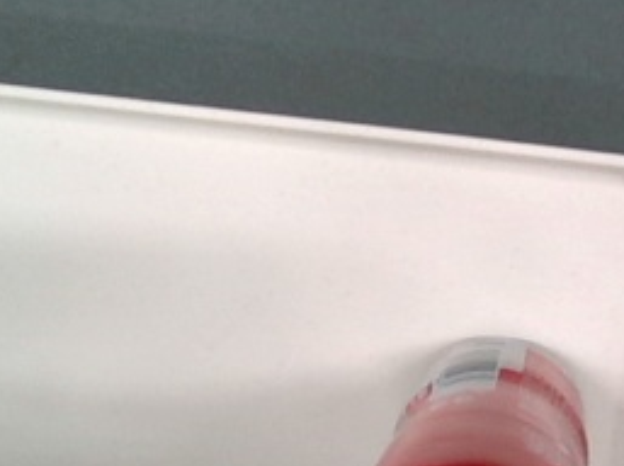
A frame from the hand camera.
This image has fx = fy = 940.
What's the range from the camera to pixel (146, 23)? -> 29.3cm
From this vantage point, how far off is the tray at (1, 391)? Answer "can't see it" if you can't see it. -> 31.8cm
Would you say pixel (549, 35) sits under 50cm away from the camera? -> yes
